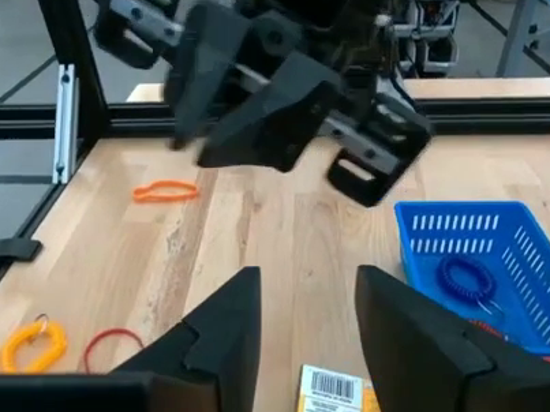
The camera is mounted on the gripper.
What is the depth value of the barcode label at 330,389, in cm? Approximately 30.3 centimetres.
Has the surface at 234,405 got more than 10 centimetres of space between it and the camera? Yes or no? No.
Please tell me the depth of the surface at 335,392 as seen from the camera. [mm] Looks like 301 millimetres.
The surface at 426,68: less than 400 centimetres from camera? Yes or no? Yes.
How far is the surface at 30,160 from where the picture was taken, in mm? 2157 millimetres or so.
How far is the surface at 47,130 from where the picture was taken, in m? 0.615 metres.
